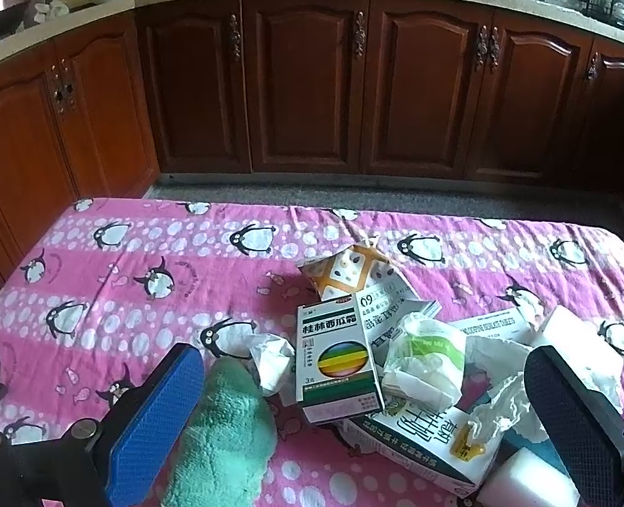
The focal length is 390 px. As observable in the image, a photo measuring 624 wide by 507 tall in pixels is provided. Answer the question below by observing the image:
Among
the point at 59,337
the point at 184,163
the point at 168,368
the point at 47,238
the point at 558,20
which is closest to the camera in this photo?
the point at 168,368

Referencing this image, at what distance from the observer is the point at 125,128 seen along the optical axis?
1151 mm

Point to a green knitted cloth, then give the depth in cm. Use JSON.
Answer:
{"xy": [222, 454], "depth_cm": 21.8}

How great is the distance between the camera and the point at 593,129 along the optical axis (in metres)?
1.146

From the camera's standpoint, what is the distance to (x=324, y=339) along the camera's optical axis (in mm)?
267

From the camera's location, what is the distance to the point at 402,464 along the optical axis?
0.232 metres

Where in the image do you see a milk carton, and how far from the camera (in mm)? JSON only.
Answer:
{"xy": [419, 436], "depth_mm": 224}

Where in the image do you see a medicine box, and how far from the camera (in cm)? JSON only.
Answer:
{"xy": [335, 359], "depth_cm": 24.6}

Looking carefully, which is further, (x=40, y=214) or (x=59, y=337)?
(x=40, y=214)

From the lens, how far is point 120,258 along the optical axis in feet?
1.367

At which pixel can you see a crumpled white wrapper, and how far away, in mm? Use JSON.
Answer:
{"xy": [426, 361], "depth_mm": 246}

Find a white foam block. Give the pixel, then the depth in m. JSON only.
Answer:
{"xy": [531, 492], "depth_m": 0.175}

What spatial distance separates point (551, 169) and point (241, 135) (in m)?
1.213

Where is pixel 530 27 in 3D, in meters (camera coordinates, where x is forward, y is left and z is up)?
(0.950, -0.688, 0.747)

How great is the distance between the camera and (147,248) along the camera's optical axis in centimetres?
42.9

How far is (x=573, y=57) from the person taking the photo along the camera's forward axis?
98.6 cm

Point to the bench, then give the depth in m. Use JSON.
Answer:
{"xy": [131, 268], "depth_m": 0.404}

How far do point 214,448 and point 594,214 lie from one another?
1.692m

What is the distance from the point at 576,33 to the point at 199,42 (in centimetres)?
128.2

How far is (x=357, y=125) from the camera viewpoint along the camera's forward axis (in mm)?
1280

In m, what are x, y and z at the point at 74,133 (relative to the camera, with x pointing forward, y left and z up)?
(0.890, 0.674, 0.322)

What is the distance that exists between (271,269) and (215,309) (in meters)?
0.073

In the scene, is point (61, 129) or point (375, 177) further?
point (375, 177)
